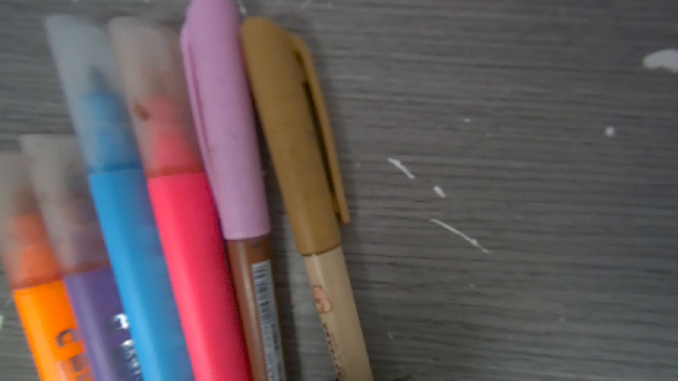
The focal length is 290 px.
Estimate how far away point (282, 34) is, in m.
0.08
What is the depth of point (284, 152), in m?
0.08
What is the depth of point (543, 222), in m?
0.09
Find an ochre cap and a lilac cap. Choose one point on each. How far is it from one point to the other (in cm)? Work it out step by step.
Ochre cap: at (289, 101), depth ≈ 7.6 cm
Lilac cap: at (214, 68), depth ≈ 7.3 cm
Difference in the image plane ≈ 1.9 cm
Depth difference = 7.6 - 7.3 = 0.3 cm
Straight-line distance = √(difference in the image plane² + depth difference²) = √(1.9² + 0.3²) = 1.9 cm
